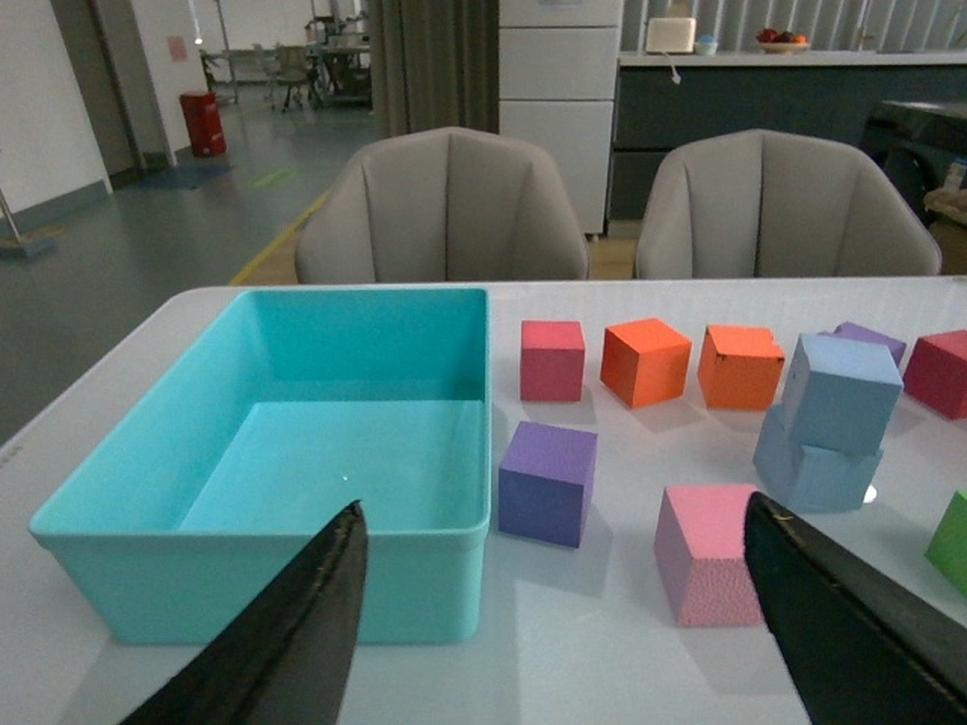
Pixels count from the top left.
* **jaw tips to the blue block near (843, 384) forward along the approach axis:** 259 mm
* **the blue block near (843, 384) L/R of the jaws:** right
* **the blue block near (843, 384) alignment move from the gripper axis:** 229 mm right, 135 mm down
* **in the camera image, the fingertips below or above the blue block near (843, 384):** below
